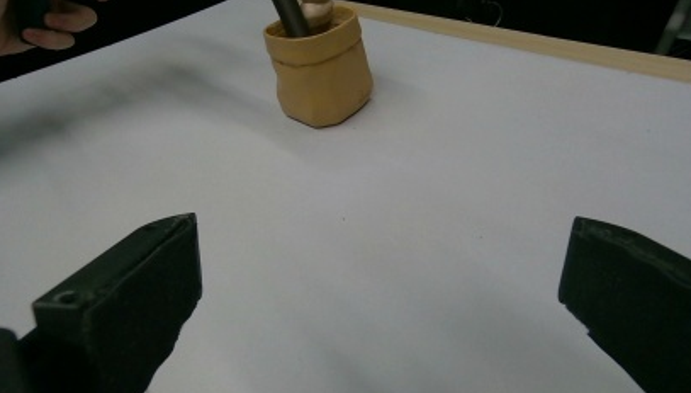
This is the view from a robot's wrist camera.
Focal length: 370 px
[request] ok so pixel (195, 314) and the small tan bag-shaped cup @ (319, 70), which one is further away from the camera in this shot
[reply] the small tan bag-shaped cup @ (319, 70)
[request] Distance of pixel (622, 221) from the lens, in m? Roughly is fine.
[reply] 0.21 m
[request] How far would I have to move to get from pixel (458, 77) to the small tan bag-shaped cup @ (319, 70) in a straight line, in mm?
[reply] 144 mm
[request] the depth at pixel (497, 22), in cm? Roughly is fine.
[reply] 150 cm
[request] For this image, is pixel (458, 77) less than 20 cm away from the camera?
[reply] nope
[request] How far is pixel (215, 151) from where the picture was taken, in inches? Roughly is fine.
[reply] 12 in
